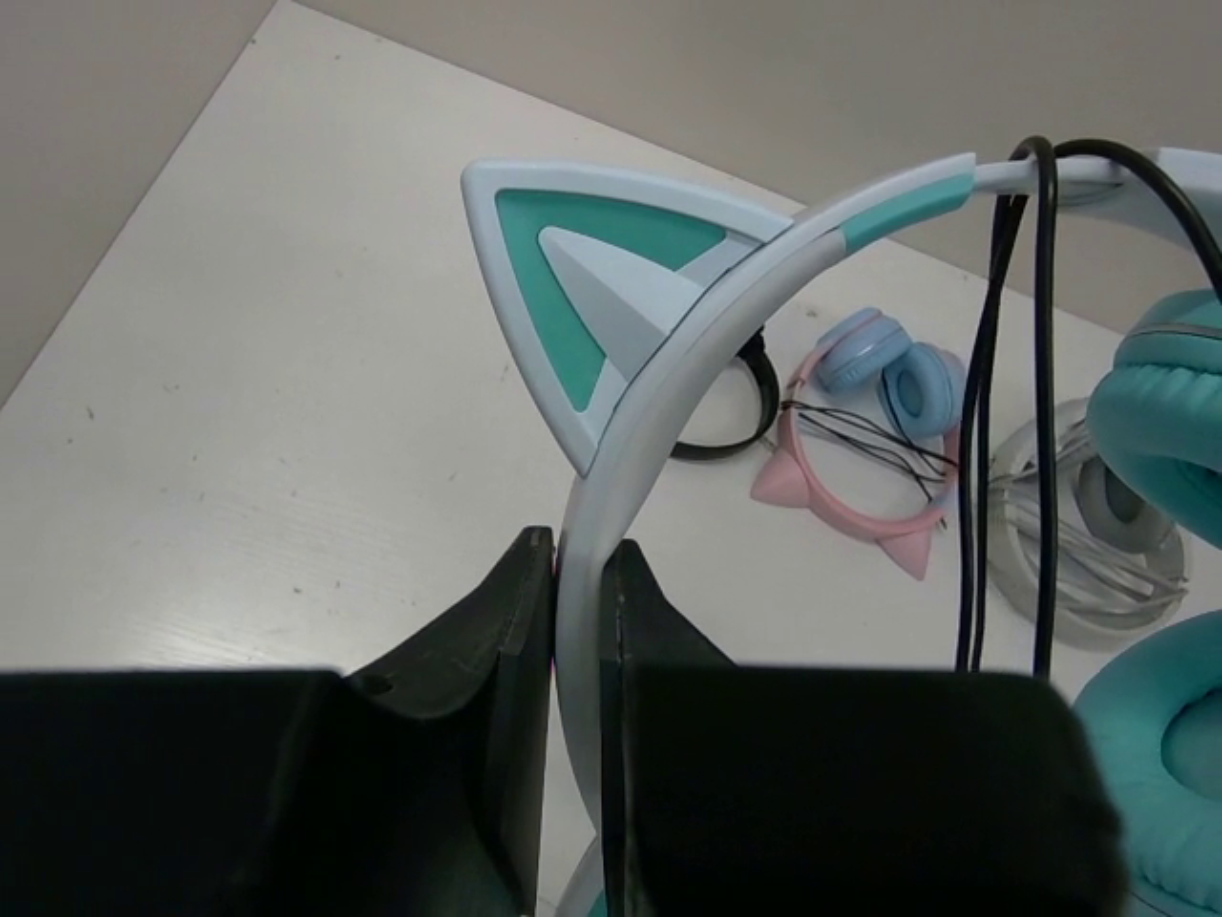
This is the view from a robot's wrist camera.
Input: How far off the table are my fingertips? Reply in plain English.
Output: The tool tip's height over the table is 38.1 centimetres.
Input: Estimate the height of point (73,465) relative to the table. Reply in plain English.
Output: Relative to the table, the height of point (73,465) is 0.0 centimetres.
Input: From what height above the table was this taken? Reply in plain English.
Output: The camera is 51.9 centimetres above the table.
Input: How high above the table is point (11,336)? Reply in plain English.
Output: Point (11,336) is 3.3 centimetres above the table.
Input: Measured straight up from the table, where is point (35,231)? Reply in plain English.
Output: Relative to the table, the height of point (35,231) is 7.2 centimetres.
